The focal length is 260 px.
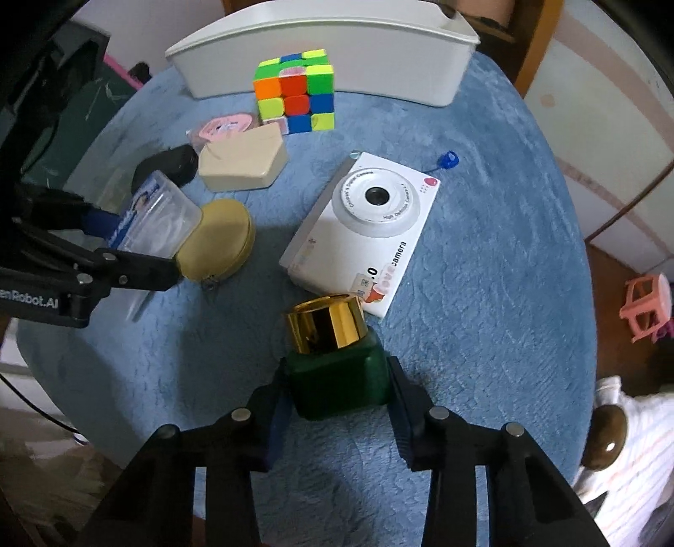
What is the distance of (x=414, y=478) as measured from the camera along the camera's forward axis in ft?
0.335

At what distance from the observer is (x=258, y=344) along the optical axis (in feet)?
0.408

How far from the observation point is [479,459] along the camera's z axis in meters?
0.061

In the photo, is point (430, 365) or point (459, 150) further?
point (459, 150)

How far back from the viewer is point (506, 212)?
14.2cm

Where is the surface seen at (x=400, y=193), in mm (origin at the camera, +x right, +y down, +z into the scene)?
(30, -52, 120)

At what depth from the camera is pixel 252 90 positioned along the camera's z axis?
193mm

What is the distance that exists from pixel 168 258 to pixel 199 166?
0.063 metres

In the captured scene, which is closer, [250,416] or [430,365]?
[250,416]

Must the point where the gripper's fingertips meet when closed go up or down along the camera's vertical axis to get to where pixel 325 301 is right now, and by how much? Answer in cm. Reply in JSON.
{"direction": "up", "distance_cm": 3.5}

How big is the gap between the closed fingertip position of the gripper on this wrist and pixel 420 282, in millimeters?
60

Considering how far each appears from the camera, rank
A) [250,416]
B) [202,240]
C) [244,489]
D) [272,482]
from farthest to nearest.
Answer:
[202,240]
[272,482]
[250,416]
[244,489]

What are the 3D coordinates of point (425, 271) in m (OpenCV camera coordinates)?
(0.044, -0.014, 0.132)

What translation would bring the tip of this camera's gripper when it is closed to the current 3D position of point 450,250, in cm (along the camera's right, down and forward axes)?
(6.0, -6.3, 0.6)

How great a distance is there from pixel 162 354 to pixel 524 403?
0.207 metres

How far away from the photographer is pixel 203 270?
0.122m

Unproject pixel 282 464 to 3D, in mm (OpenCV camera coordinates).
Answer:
(-28, 82, 106)

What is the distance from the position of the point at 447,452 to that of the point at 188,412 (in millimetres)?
127

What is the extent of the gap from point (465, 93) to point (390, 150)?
155 millimetres

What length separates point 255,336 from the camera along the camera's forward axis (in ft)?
0.412

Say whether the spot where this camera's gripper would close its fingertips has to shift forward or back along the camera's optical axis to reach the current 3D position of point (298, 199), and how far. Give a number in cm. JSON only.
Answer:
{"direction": "forward", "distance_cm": 1.9}

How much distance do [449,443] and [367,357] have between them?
0.131ft

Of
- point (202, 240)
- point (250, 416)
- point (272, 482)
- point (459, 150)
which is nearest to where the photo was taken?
point (250, 416)

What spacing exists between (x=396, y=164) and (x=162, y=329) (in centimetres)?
16.7

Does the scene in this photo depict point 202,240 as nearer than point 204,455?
No

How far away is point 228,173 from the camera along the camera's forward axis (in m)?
0.134

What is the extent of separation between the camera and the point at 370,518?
0.096 m
